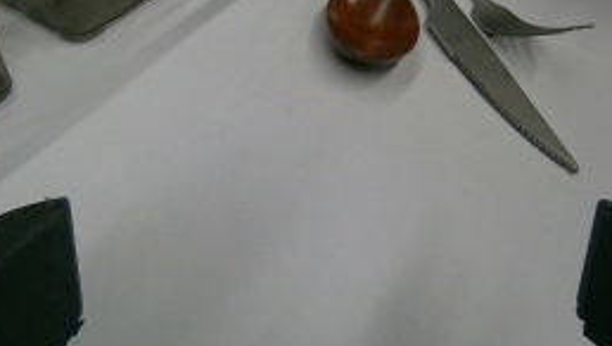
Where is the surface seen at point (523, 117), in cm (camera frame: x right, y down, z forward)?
(8.9, -2.3, 21.6)

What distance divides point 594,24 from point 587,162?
0.100 metres

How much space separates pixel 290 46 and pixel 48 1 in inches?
4.03

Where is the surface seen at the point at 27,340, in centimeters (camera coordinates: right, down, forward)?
(-4.0, 2.4, 7.1)

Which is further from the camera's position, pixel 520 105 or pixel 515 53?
pixel 515 53

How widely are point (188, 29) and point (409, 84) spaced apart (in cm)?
10.1

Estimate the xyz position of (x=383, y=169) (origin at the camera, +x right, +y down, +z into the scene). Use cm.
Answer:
(2.8, -0.1, 19.4)

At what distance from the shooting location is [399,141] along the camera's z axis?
0.204m

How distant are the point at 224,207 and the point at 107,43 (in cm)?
9.9

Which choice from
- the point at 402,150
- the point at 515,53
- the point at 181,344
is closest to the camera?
the point at 181,344

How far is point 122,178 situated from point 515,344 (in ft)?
0.455

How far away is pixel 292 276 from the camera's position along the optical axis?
0.163 m

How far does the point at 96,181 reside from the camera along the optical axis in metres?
0.176

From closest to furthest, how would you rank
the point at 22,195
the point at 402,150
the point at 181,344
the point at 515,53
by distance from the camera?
the point at 181,344, the point at 22,195, the point at 402,150, the point at 515,53

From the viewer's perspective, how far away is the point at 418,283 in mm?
166

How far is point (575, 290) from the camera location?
0.562ft

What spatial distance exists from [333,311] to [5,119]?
5.49 inches

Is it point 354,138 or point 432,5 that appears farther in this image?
point 432,5

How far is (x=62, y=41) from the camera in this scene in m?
0.217

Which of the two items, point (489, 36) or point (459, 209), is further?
point (489, 36)

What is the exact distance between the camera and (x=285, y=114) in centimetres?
20.5

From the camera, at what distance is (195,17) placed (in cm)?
23.7

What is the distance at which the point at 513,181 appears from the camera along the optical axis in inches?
7.78
